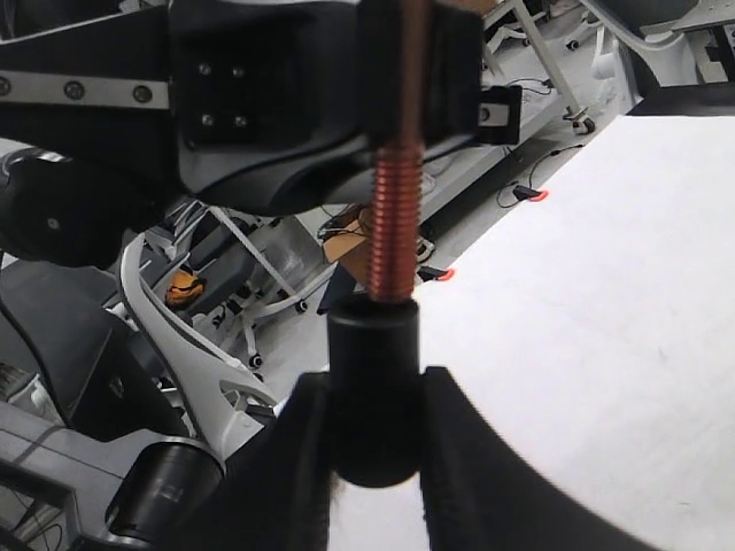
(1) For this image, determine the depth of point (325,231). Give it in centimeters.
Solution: 226.1 cm
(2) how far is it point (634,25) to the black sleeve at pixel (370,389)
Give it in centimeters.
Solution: 128.8 cm
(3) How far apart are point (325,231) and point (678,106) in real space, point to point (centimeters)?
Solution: 167.6 cm
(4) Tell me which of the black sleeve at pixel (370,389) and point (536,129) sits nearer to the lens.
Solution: the black sleeve at pixel (370,389)
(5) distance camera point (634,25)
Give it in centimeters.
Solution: 116.8 cm
